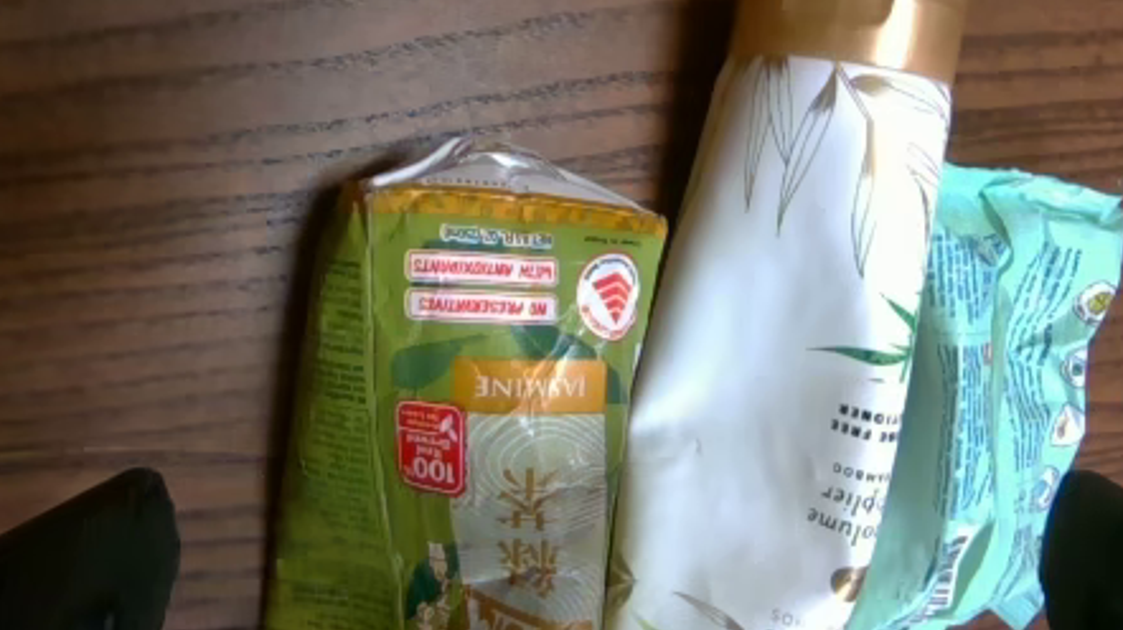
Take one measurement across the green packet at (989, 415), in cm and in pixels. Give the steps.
Physical size ≈ 11.7 cm
Edge pixels: (944, 628), (1041, 176)
Apparent size = √((1041 − 944)² + (628 − 176)²) = 462 px
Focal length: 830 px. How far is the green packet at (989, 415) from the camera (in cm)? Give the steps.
Depth = focal length × physical size / apparent size = 830 × 11.7 / 462 = 21.0 cm
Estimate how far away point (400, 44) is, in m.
0.169
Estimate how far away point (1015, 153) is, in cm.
24.6
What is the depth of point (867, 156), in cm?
15.8
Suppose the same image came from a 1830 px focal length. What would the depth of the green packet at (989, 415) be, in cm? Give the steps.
Depth = focal length × physical size / apparent size = 1830 × 11.7 / 462 = 46.3 cm
